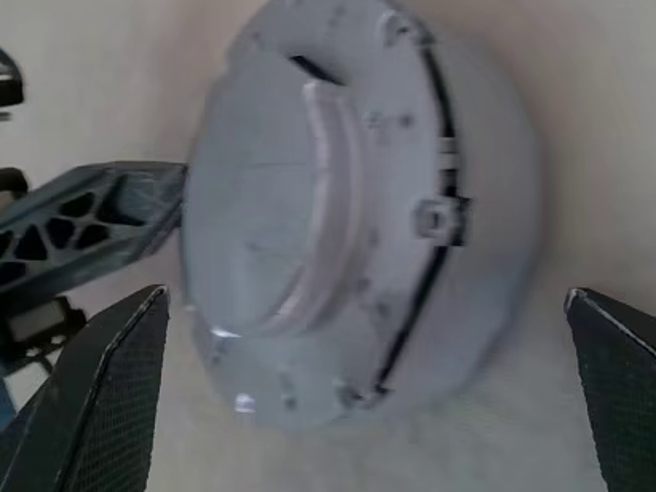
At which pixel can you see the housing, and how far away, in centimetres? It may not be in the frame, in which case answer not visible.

x=434, y=232, 9 cm

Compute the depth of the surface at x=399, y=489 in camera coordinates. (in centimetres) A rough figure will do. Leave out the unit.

13

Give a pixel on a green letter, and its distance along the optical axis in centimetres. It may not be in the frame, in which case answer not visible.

not visible

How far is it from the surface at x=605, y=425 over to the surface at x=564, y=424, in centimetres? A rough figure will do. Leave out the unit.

2

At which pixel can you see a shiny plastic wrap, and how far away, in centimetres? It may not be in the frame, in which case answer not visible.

not visible

